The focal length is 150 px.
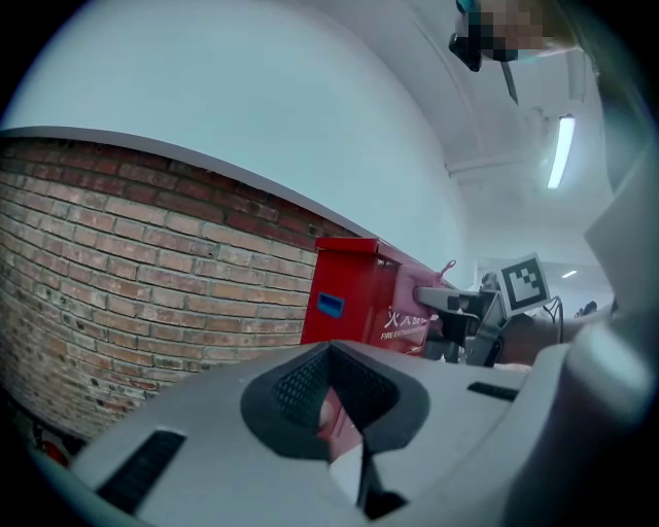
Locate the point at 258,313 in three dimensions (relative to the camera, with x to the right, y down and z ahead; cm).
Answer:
(-25.2, 17.8, 53.2)

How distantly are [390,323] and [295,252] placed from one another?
0.442 meters

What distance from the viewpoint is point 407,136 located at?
0.849m

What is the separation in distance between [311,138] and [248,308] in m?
0.630

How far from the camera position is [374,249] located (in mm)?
222

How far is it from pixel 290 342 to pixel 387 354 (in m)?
0.630

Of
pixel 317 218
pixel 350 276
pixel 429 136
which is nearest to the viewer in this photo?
pixel 350 276

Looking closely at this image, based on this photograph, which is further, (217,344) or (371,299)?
(217,344)

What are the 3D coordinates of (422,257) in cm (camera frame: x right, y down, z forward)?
(68.2, -5.2, 101.7)

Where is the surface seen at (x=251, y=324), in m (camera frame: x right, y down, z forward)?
(-0.277, 0.219, 0.516)

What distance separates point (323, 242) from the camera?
1.142ft

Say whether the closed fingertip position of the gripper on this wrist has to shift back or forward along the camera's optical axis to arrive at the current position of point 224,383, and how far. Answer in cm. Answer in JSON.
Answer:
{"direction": "back", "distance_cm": 5.7}

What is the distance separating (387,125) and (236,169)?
0.902 metres

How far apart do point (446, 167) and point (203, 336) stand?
2.640 metres

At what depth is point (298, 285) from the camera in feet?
2.036

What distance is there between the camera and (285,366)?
73 millimetres

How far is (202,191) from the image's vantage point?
38.8cm

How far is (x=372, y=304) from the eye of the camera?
0.237 metres

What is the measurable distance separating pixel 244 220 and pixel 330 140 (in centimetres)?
42.5

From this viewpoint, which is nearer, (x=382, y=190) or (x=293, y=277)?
(x=293, y=277)

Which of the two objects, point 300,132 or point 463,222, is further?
point 463,222

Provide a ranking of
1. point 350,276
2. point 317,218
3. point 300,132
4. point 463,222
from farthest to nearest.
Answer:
point 463,222, point 317,218, point 300,132, point 350,276

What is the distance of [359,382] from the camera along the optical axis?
0.076m

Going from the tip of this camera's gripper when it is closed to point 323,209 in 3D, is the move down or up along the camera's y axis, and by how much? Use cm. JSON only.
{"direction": "up", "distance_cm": 25.1}

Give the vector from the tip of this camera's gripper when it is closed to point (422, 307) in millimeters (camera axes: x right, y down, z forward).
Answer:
(150, 17, 121)

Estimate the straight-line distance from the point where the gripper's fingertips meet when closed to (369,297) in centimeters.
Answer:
13.9

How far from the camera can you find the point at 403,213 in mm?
815
